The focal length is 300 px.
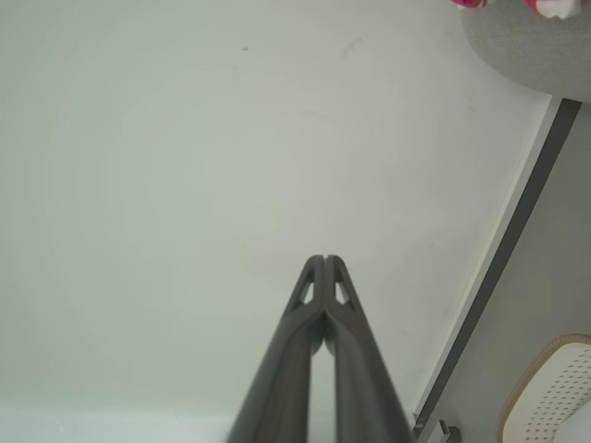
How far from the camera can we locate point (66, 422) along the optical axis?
978 mm

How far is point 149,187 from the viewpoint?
60.0 centimetres

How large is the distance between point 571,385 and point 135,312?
34.74 inches

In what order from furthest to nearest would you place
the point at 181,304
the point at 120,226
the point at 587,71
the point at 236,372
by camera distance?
the point at 236,372
the point at 181,304
the point at 120,226
the point at 587,71

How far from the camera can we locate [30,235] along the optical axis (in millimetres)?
650

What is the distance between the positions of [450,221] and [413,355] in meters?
0.44

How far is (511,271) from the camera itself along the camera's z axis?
637mm

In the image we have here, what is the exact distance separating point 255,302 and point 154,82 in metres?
0.48

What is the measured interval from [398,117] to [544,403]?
53.3 cm

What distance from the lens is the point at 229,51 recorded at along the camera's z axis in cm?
49.3

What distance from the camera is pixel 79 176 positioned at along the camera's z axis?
592 millimetres

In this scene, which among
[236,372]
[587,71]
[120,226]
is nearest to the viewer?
[587,71]

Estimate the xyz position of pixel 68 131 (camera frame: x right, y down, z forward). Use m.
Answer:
(-0.383, -0.152, 0.554)

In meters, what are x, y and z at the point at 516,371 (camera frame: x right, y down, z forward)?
(0.486, 0.331, 0.583)

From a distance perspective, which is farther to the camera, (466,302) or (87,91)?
(466,302)

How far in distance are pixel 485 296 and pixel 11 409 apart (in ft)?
4.79

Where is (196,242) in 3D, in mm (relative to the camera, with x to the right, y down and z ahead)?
(-206, 44, 654)

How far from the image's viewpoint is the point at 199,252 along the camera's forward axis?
2.182 ft

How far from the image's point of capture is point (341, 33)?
474 millimetres

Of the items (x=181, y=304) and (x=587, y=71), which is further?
(x=181, y=304)

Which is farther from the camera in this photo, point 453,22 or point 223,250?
point 223,250

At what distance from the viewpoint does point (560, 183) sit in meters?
0.53

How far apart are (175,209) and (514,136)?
0.66 meters
